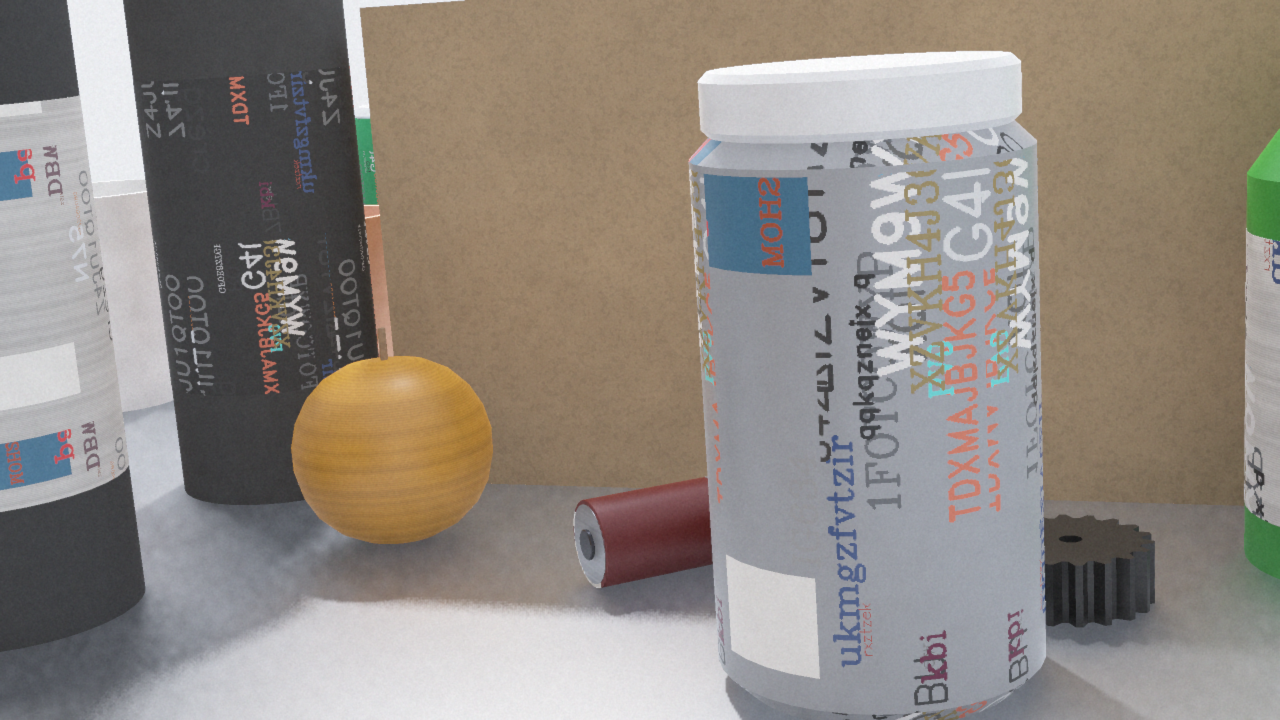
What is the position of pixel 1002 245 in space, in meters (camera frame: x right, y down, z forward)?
(0.079, -0.025, 0.368)

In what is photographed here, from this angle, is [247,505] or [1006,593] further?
[247,505]

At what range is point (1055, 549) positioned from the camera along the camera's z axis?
44.9cm

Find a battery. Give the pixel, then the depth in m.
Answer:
(644, 532), 0.485 m

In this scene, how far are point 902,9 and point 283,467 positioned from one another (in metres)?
0.265

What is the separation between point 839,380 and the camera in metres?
0.366

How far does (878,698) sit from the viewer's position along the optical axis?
0.380m

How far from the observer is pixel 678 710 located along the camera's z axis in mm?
405

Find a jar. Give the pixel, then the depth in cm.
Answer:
(872, 382), 36.4 cm

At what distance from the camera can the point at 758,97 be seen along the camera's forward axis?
1.196 ft

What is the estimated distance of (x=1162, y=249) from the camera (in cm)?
51.9

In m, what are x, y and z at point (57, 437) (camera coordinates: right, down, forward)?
(-0.163, 0.022, 0.474)

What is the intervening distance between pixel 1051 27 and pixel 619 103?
141 mm

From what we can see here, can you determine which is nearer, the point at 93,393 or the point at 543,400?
the point at 93,393

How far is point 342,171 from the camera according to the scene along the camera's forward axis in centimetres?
60.1

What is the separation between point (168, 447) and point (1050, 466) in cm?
35.8

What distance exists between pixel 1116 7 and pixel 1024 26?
0.027 m

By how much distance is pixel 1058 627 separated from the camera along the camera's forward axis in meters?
0.440
